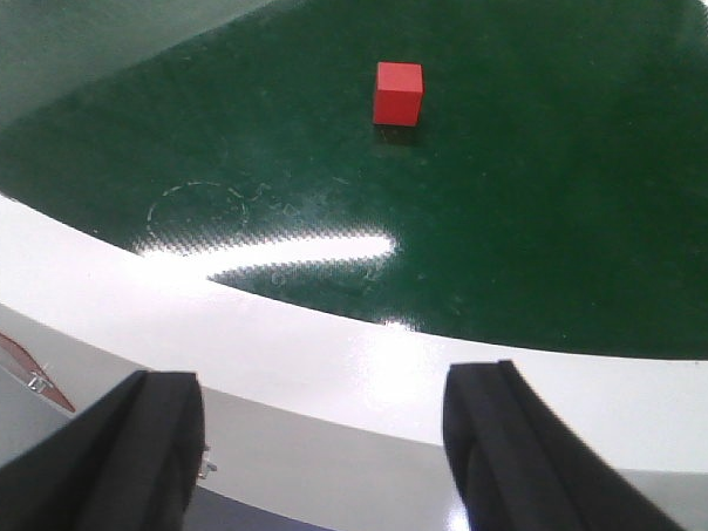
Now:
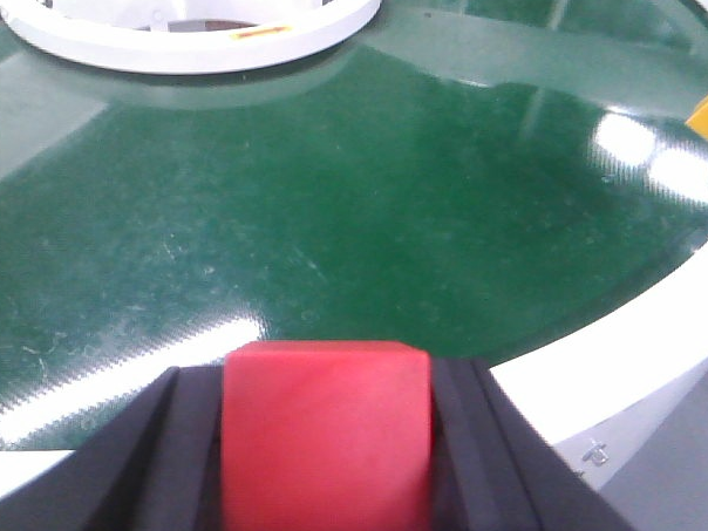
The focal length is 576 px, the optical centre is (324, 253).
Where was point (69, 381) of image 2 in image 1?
[266, 234]
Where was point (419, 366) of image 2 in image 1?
moved
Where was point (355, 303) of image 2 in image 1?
[581, 239]
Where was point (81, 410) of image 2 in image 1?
[273, 264]
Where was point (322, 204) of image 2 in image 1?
[561, 122]
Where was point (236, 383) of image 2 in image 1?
moved
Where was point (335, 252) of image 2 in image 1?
[567, 178]
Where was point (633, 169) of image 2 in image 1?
out of view
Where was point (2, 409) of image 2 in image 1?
[202, 241]
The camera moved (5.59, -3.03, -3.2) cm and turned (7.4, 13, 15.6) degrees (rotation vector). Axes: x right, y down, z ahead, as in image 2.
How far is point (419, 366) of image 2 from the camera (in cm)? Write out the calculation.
In image 1: it moved, so can't triangulate
Estimated depth ~ 9.7 cm
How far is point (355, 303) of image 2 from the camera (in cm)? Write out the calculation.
In image 1: (581, 239)
Lens distortion: small
With the camera's turn undone = (581, 239) rotated by (-7.4, -13, -15.6) degrees = (435, 264)
Parallax in x = 435 - 355 = 80 px
Pixels from centre = 435 - 324 = 111 px
Depth = (focal length * move right - pixels from centre * move ahead) / parallax = (576 * 5.59 - 111 * (-3.2)) / 80 = (3219.84 - (-355.2)) / 80 = 3575.04 / 80 = 44.7 cm
